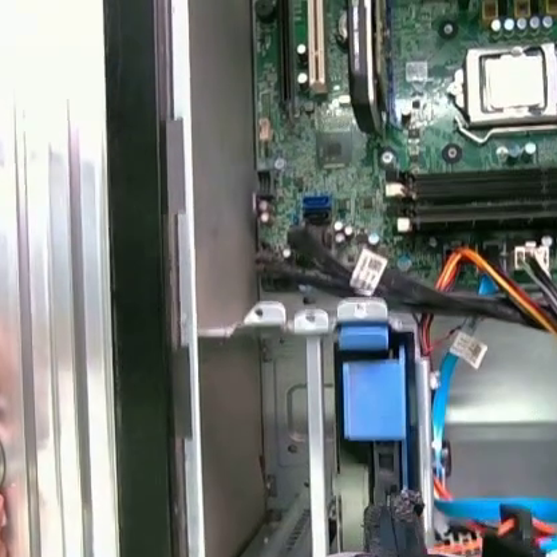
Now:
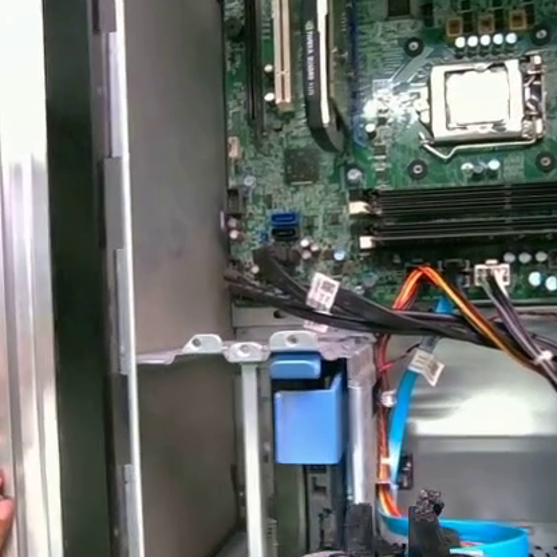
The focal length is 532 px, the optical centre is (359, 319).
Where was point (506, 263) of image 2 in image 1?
[545, 246]
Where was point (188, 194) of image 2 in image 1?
[224, 173]
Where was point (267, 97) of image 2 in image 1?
[299, 78]
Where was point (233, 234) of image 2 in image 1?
[264, 217]
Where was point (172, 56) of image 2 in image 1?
[210, 31]
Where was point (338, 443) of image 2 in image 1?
[405, 418]
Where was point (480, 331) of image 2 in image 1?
[526, 312]
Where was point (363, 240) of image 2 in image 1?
[401, 222]
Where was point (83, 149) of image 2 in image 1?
[145, 108]
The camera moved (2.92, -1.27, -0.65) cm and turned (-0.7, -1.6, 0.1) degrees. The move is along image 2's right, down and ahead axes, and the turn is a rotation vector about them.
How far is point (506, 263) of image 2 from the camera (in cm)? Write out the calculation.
Match in image 1: (545, 246)
Lens distortion: small
With the camera's turn undone = (545, 246) rotated by (0.7, 1.6, -0.1) degrees = (562, 238)
Parallax in x = 562 - 506 = 56 px
Pixels from centre = 562 - 359 = 203 px
Depth = (focal length * move right - pixels from centre * move ahead) / parallax = (532 * 2.92 - 203 * (-0.65)) / 56 = (1553.44 - (-131.95)) / 56 = 1685.39 / 56 = 30.1 cm
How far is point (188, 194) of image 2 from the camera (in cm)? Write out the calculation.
Match in image 1: (224, 173)
Lens distortion: small
With the camera's turn undone = (224, 173) rotated by (0.7, 1.6, -0.1) degrees = (239, 167)
Parallax in x = 239 - 188 = 51 px
Pixels from centre = 239 - 359 = -120 px
Depth = (focal length * move right - pixels from centre * move ahead) / parallax = (532 * 2.92 - (-120) * (-0.65)) / 51 = (1553.44 - 78) / 51 = 1475.44 / 51 = 28.9 cm
